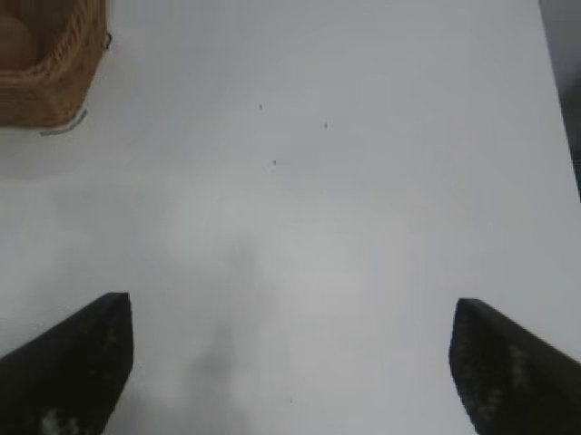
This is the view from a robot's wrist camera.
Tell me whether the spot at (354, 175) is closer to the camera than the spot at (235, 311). No.
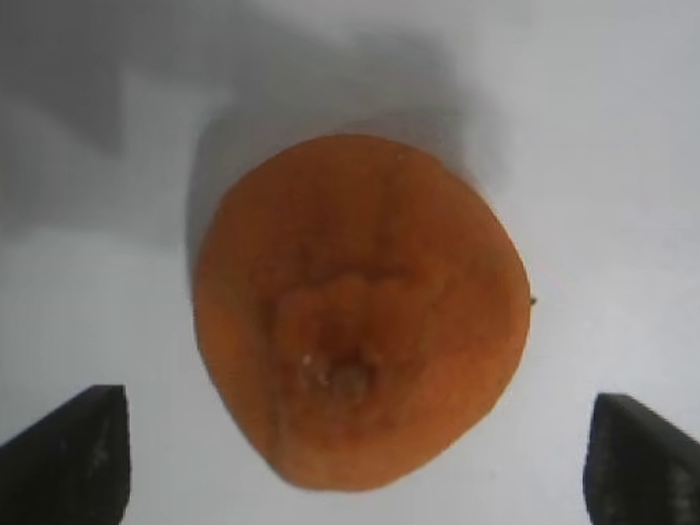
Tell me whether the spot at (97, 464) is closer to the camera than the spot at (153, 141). Yes.
